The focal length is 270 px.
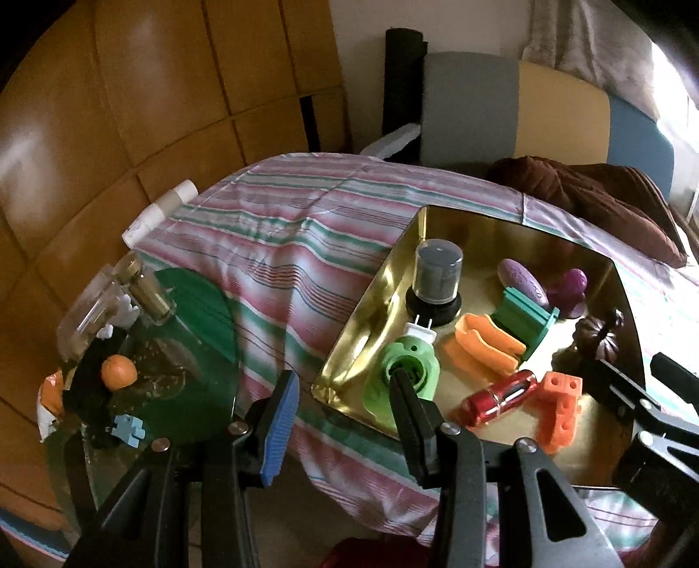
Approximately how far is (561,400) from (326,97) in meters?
1.432

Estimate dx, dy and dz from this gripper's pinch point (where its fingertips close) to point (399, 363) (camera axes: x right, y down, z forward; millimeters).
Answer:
(41, 8, 59)

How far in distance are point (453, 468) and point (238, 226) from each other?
48.8 cm

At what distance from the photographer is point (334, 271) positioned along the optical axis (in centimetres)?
33.3

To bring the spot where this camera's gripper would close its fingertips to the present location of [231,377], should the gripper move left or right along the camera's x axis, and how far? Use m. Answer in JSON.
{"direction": "left", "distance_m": 0.113}

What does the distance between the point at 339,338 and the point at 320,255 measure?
0.183 m

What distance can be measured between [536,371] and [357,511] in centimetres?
20.5

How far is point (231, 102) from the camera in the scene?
0.663 metres

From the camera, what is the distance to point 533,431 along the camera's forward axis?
0.549 ft

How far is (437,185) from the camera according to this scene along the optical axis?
1.485ft

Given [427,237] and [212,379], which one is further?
[427,237]

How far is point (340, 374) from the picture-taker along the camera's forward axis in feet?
0.732

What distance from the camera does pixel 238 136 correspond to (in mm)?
757

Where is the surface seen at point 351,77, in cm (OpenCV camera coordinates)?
(4.5, -120.8, 104.3)

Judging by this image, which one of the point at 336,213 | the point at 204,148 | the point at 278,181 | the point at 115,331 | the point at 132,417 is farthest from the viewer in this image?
the point at 204,148

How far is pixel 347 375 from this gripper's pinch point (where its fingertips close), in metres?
0.102

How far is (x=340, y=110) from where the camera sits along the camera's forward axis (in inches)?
45.26

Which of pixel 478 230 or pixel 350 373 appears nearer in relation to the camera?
pixel 350 373

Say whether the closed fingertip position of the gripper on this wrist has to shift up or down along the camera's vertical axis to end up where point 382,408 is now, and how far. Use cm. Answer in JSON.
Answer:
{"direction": "down", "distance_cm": 3.6}

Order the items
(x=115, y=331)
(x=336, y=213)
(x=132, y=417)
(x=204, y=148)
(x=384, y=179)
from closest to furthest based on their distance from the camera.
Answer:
1. (x=132, y=417)
2. (x=115, y=331)
3. (x=336, y=213)
4. (x=384, y=179)
5. (x=204, y=148)

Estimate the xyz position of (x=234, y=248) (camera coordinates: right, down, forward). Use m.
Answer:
(-0.176, -0.092, 0.404)

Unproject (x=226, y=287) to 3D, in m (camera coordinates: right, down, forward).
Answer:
(-0.154, -0.024, 0.333)

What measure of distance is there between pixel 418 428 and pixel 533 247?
12.26 inches

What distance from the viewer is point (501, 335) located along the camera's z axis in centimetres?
20.2

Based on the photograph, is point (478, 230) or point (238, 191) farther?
point (238, 191)

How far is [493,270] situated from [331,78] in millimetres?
1329

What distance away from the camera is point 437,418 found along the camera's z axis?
85 millimetres
